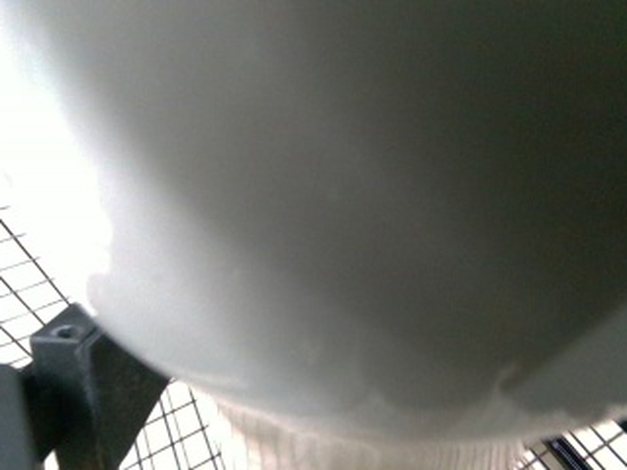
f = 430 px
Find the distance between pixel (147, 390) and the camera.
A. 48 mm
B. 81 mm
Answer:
B
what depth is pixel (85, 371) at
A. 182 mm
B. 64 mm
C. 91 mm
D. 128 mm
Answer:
B
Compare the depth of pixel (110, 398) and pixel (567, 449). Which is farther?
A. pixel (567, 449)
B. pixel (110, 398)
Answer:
A
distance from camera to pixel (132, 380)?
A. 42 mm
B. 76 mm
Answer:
B
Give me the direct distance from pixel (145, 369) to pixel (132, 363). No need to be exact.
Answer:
5 mm
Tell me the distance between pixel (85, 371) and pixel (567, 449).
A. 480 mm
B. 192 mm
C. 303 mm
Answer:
B
